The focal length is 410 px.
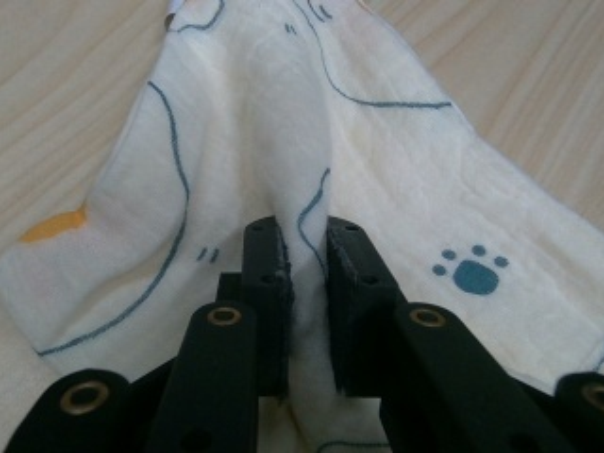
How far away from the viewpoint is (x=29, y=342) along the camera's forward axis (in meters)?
0.100

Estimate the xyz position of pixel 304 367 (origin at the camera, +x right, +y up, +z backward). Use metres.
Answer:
(0.000, -0.030, -0.089)

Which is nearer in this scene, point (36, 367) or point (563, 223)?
point (36, 367)

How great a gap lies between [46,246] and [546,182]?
5.82 inches

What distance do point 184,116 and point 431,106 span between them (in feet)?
0.248

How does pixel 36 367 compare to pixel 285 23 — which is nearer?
pixel 36 367

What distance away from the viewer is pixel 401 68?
0.445ft

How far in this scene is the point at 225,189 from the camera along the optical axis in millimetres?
108

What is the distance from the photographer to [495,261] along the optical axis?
0.346 ft

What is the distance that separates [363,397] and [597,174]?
11.4 centimetres

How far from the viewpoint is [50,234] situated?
0.096m

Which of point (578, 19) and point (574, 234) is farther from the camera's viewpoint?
point (578, 19)

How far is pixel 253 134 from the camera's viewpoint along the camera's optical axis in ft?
0.360

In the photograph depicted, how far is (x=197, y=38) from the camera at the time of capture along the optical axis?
0.415ft

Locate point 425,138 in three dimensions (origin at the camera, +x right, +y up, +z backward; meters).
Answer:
(0.035, 0.026, -0.122)

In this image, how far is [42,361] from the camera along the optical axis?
0.321 feet

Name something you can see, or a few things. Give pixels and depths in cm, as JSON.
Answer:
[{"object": "cloth", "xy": [261, 142], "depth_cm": 10.7}]

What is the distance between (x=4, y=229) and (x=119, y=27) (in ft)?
0.266
